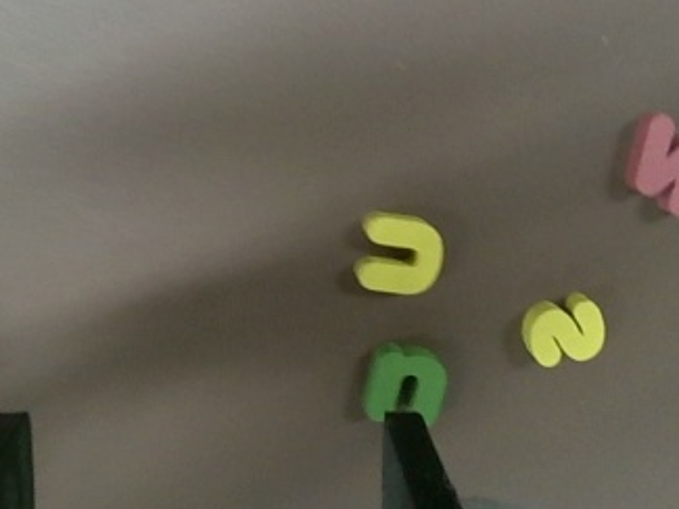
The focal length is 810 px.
<question>How big is the gap between the gripper tips and the green arch letter, in millimeters? Return JSON.</question>
<answer>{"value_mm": 114}</answer>
<question>Determine if the end effector, advanced 40 millimeters along its pointing direction, would still be short of the yellow arch. Return JSON.</question>
<answer>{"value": true}</answer>
<question>sideways offset the yellow arch vs gripper
[millimeters] Return JSON. Positive means right.</question>
<answer>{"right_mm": 56}</answer>
<question>Vertical offset of the yellow arch w.r.t. gripper axis, gripper frame. [millimeters] Return JSON. Count up as positive.</question>
<answer>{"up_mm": 18}</answer>
